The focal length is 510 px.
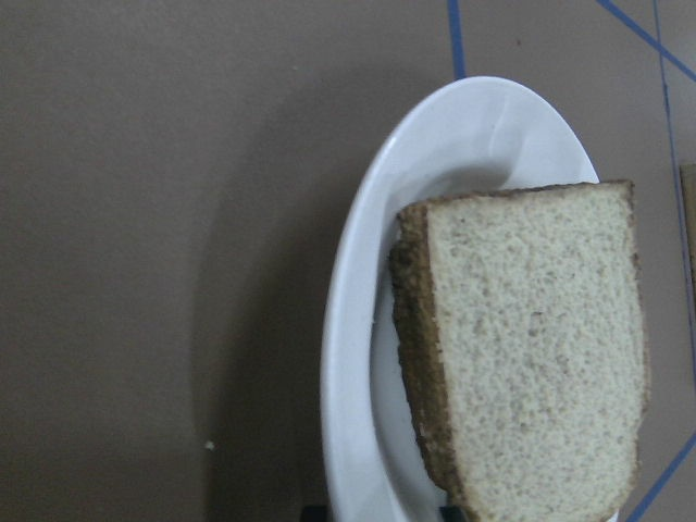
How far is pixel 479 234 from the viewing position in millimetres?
156

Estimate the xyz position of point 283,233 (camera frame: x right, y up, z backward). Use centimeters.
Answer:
(-2.1, 1.0, -16.2)

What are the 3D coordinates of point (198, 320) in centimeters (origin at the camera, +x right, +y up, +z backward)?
(-4.1, -1.6, -14.0)

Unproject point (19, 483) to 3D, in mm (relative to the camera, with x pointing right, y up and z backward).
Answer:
(-71, -47, -109)

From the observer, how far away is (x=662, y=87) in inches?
19.42

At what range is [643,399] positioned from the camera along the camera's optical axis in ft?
0.642

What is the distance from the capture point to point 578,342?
17.8 cm

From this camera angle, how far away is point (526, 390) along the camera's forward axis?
16.3 cm

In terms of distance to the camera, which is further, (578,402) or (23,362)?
(578,402)

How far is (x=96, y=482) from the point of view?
0.391 feet

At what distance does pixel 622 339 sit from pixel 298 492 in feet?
0.429

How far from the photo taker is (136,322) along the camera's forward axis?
0.422 feet

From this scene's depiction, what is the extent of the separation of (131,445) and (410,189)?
10.7cm

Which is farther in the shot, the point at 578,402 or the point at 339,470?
the point at 578,402

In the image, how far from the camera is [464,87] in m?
0.174

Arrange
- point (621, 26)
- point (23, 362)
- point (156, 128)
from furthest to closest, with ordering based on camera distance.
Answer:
point (621, 26)
point (156, 128)
point (23, 362)

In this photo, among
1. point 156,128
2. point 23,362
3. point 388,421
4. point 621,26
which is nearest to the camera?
point 23,362

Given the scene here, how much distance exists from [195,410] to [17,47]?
9.9 centimetres

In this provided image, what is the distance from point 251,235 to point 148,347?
44 mm

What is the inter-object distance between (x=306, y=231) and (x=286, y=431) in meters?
0.064

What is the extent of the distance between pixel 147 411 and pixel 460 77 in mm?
200

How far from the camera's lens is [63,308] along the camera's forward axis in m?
0.118

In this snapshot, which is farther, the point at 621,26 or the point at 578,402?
the point at 621,26
